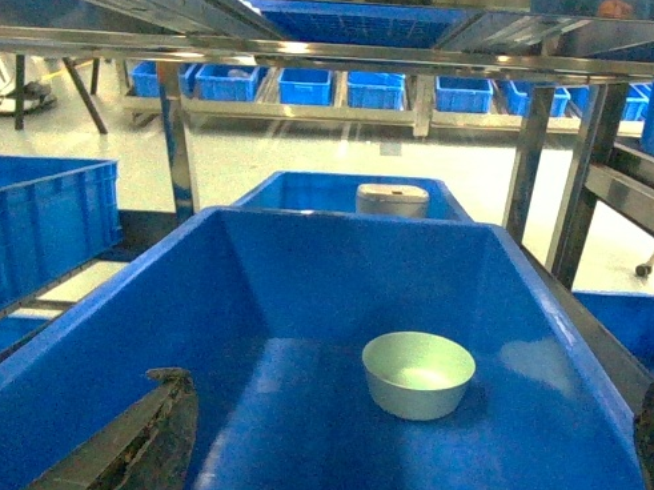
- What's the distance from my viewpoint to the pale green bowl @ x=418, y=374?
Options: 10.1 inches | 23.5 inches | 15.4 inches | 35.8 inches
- 23.5 inches
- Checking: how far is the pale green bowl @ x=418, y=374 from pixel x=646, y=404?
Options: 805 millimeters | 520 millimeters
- 520 millimeters
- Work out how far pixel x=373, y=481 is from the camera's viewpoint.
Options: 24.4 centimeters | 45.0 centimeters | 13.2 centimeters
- 45.0 centimeters
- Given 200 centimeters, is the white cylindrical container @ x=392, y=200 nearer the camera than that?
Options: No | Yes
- Yes
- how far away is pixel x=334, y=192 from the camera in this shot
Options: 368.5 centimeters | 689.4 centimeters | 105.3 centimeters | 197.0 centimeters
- 105.3 centimeters
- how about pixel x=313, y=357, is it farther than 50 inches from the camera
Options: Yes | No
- No
